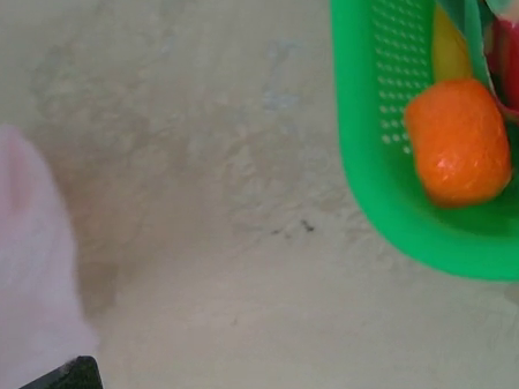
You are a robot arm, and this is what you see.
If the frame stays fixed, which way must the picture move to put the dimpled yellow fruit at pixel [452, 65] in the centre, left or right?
left
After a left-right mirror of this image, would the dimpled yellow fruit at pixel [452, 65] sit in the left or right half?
left
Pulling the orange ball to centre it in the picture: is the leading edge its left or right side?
left
